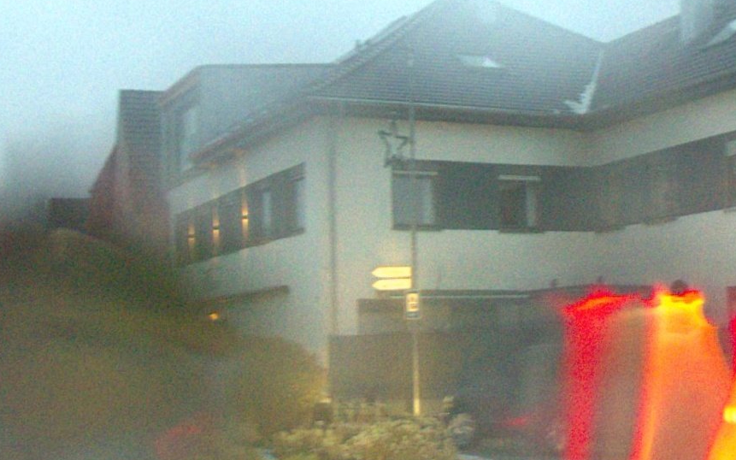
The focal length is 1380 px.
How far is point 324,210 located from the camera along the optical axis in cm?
3442

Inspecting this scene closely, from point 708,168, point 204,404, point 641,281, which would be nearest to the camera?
point 204,404

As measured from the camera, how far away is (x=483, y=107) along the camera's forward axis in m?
35.7

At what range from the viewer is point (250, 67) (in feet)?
145

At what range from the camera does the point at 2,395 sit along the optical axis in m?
13.2

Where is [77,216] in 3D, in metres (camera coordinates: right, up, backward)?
(-10.77, 0.44, -51.43)

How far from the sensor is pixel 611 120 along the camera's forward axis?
36.1 meters

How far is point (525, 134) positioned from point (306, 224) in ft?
20.8

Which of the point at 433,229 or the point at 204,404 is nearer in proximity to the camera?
the point at 204,404

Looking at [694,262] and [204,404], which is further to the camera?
[694,262]

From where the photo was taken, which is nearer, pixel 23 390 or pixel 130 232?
pixel 23 390

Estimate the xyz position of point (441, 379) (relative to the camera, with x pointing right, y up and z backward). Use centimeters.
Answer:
(169, -325, -3150)

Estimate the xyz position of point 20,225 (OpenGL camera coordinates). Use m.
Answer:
(-14.80, 0.16, -59.28)

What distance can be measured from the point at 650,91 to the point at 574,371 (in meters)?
14.9

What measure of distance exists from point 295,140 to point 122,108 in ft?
74.7

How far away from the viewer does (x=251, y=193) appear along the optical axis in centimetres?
3972

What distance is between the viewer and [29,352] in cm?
1298

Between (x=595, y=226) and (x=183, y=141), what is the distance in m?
16.1

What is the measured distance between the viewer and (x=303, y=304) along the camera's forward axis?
35.7m

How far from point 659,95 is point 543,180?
4525 mm

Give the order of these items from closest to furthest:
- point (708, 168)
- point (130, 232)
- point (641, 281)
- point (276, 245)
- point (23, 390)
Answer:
1. point (23, 390)
2. point (708, 168)
3. point (641, 281)
4. point (276, 245)
5. point (130, 232)

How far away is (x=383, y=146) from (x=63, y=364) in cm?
2269

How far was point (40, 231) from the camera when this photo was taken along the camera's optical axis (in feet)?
195
